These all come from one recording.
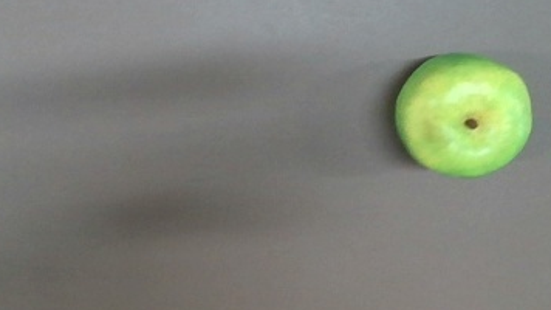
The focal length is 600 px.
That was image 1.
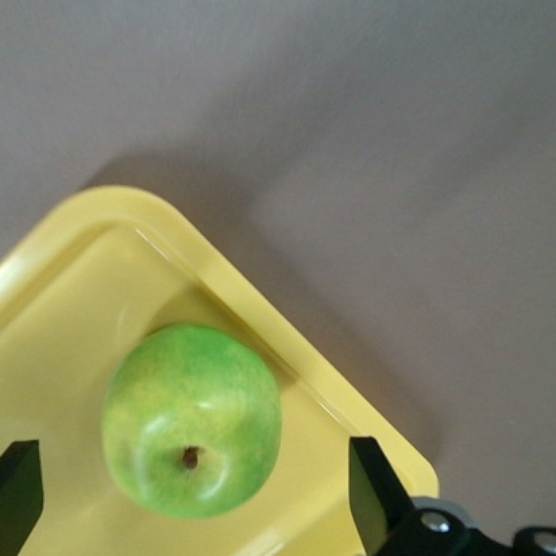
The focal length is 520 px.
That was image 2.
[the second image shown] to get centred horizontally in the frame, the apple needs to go right.
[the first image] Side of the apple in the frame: right.
